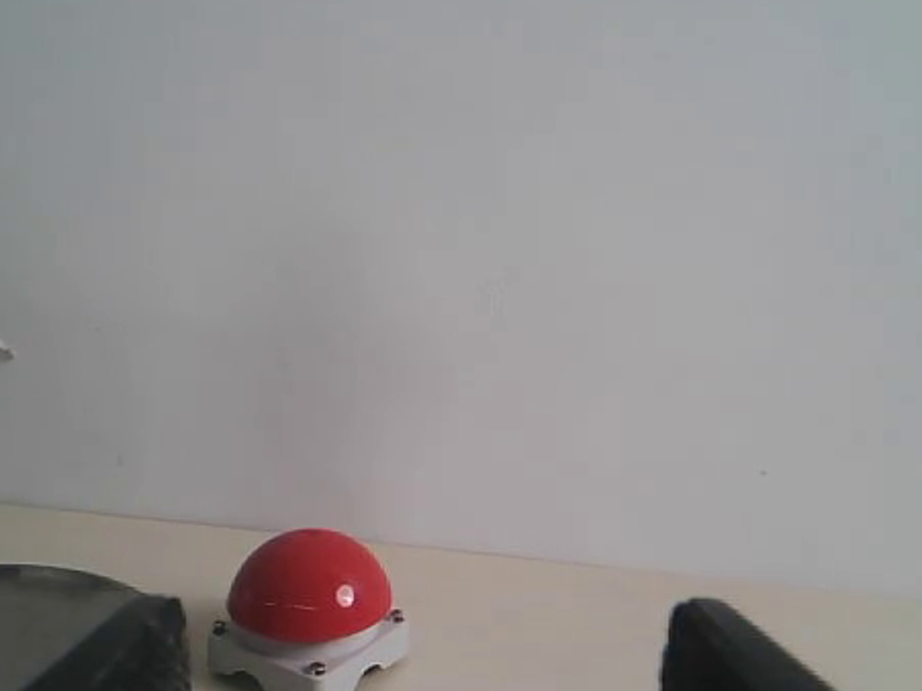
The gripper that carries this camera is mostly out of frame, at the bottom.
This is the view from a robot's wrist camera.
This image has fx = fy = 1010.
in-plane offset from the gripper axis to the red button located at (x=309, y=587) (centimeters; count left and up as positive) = 5.6, -20.6
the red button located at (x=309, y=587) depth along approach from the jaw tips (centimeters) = 35.7
